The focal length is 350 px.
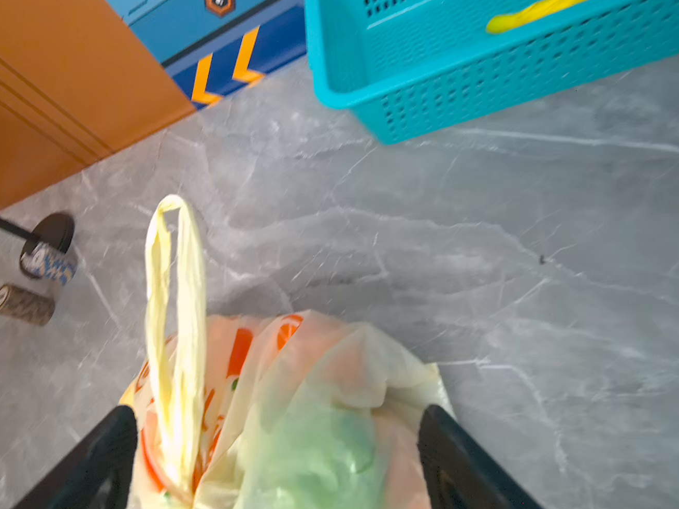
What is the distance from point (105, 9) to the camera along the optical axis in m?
0.402

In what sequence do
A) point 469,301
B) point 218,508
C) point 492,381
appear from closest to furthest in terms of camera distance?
point 218,508, point 492,381, point 469,301

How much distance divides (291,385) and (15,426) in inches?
18.03

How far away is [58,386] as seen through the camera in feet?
1.321

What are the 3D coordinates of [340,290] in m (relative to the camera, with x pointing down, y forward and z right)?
(0.030, 0.339, -0.002)

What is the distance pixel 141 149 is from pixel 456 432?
0.624 meters

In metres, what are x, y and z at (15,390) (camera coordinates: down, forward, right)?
(0.178, 0.425, -0.449)

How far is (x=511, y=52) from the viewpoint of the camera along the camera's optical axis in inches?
10.73

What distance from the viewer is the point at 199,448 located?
20.0cm

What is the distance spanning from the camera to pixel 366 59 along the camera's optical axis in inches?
17.04

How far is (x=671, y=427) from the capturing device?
24.8 cm

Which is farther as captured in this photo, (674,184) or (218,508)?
(674,184)

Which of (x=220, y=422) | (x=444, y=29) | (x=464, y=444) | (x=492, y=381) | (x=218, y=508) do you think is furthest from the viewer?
(x=444, y=29)

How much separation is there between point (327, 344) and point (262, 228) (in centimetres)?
20.1

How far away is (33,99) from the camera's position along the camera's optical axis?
0.479 m

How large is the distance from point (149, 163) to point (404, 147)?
1.330 feet

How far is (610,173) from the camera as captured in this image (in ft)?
1.012

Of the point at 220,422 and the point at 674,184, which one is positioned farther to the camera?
the point at 674,184

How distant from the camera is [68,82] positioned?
0.471 m

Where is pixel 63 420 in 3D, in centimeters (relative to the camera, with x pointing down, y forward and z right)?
(18.7, 38.1, -33.0)

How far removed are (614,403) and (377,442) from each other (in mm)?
155

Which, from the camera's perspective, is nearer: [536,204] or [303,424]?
[303,424]

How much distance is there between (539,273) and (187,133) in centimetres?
49.0
